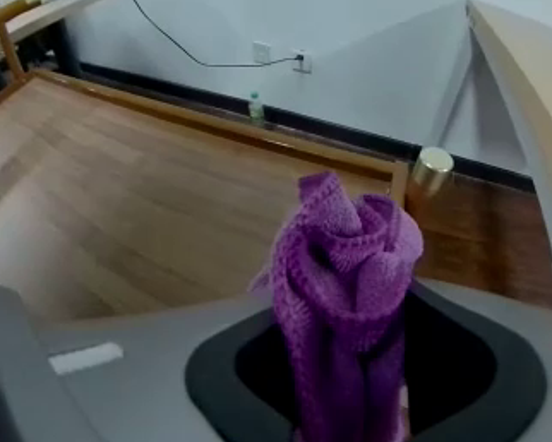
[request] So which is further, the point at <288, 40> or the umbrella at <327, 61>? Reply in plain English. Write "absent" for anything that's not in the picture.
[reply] absent
[request] Tell me the distance between the point at <506, 182> and the point at <492, 26>. Reply in plain English.
[reply] Between the point at <506, 182> and the point at <492, 26>, the distance is 89.6 cm.
[request] Does the photo show a purple cloth? (Y/N)
[reply] Y
